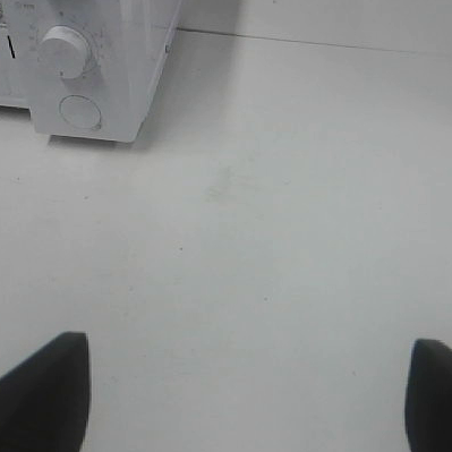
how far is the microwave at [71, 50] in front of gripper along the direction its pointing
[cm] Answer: About 36.1cm.
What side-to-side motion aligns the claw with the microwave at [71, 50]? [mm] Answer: Left: 134mm.
